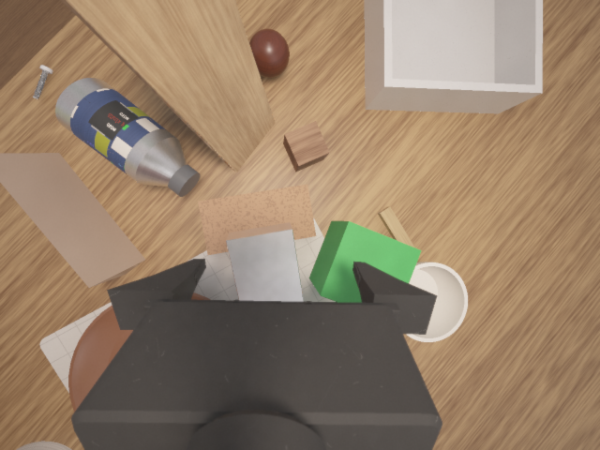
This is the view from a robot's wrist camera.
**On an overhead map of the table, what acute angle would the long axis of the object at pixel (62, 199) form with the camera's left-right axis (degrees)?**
53

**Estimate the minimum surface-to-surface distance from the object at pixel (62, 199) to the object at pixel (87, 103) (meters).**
0.038

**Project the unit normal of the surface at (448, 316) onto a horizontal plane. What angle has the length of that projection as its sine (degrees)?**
77

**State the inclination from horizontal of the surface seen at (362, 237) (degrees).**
0

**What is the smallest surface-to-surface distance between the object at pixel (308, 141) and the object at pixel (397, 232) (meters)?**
0.089

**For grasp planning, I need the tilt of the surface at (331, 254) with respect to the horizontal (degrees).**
89

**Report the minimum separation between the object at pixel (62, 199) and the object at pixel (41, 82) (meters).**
0.055

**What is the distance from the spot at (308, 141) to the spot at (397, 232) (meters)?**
0.146

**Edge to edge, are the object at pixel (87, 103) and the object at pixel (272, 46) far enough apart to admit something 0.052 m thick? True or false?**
True

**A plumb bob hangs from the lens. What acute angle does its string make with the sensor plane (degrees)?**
84

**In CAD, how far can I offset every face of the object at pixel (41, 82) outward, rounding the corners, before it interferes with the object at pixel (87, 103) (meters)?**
0.056

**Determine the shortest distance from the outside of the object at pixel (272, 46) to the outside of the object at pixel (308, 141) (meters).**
0.063

